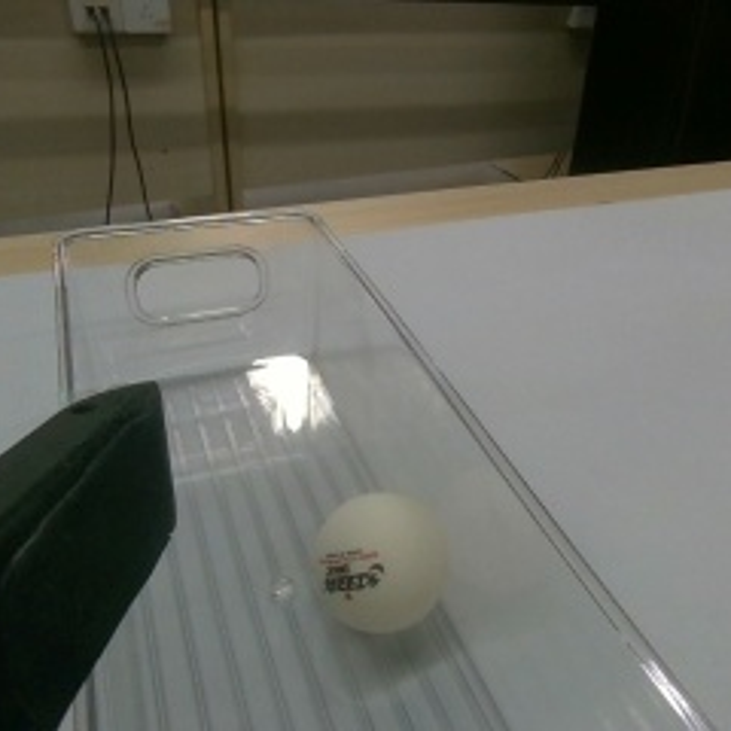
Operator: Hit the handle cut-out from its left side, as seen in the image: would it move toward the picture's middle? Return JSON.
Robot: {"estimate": "yes"}
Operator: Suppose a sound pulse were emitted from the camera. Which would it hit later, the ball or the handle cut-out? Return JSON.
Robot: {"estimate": "the handle cut-out"}
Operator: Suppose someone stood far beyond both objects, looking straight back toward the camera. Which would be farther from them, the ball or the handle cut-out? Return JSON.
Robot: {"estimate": "the ball"}
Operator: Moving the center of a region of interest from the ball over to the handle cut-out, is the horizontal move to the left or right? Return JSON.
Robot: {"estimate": "left"}
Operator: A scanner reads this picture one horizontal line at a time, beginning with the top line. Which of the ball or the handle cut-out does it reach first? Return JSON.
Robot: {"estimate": "the handle cut-out"}
